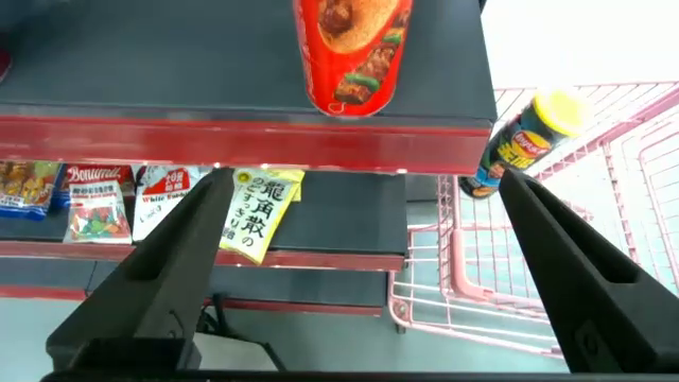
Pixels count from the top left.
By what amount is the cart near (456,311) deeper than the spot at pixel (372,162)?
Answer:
Around 0.75 meters
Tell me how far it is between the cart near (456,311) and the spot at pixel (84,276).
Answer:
Around 1.11 meters
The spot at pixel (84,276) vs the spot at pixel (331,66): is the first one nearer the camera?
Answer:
No
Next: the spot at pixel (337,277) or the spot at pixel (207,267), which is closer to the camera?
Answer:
The spot at pixel (207,267)
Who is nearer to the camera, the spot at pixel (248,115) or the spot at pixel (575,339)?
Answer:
The spot at pixel (575,339)
